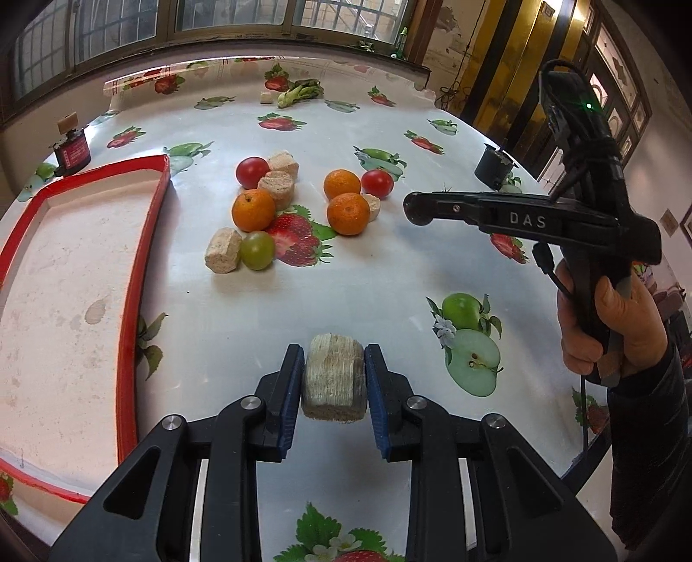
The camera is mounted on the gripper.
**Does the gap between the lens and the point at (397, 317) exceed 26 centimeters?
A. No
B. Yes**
A

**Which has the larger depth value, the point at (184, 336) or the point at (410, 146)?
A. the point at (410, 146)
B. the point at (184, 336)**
A

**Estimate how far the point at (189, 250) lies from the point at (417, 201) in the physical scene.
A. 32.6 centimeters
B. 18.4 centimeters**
B

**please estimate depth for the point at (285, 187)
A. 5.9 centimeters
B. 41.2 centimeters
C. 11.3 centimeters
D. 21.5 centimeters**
D

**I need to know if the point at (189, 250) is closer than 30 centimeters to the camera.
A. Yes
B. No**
A

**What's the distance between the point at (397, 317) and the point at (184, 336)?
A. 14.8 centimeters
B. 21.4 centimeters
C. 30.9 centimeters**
A

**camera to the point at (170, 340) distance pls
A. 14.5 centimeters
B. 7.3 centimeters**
A

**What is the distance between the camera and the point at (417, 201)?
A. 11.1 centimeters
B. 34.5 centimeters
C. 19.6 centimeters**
C

